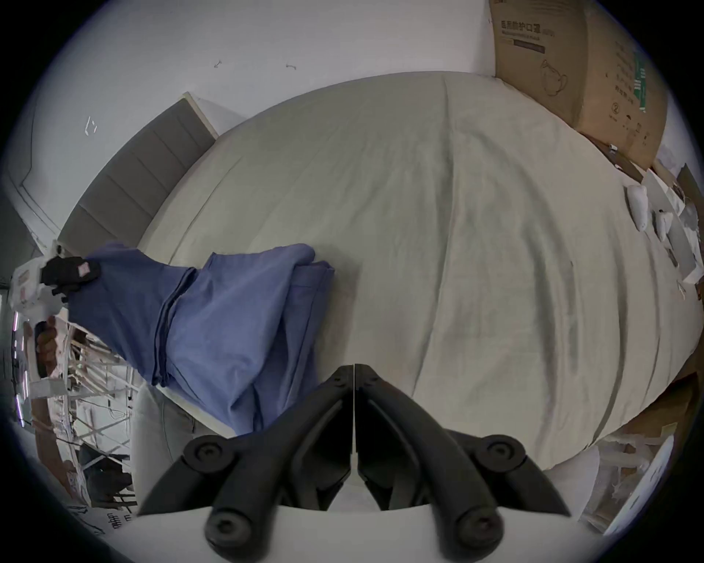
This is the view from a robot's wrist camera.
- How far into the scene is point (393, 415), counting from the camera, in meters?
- 0.062m
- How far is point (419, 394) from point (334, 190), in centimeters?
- 24.3cm
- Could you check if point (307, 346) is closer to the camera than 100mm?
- No
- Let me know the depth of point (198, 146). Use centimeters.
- 74.5cm
